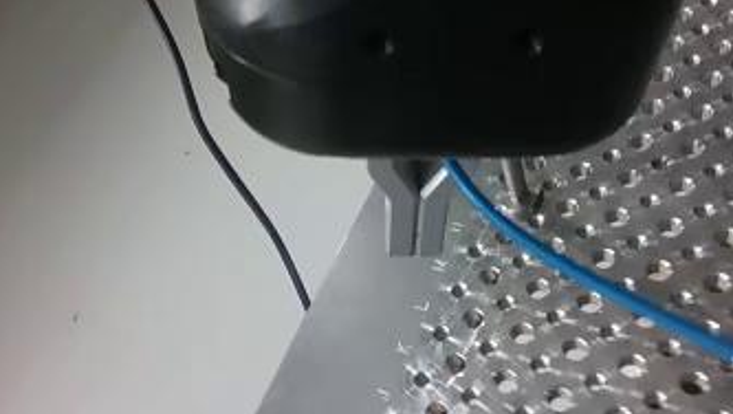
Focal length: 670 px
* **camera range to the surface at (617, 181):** 0.28 m
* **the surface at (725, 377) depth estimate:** 0.23 m
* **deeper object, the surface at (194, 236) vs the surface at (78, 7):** the surface at (78, 7)
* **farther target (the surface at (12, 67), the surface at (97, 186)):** the surface at (12, 67)
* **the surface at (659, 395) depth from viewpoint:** 0.23 m
